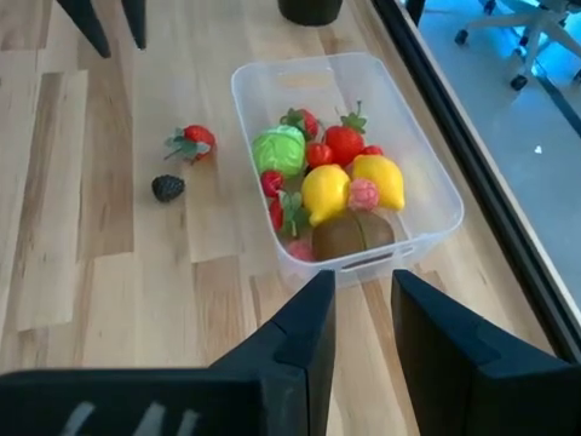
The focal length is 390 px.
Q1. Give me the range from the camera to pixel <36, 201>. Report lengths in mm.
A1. About 356 mm

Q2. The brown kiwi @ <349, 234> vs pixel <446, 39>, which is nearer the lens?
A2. The brown kiwi @ <349, 234>

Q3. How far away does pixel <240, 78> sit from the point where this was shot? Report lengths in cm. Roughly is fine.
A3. About 36 cm

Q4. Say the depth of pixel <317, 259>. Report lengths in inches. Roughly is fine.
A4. About 12 in

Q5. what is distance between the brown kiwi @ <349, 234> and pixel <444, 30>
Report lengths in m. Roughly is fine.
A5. About 2.04 m

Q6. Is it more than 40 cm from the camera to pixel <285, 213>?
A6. No

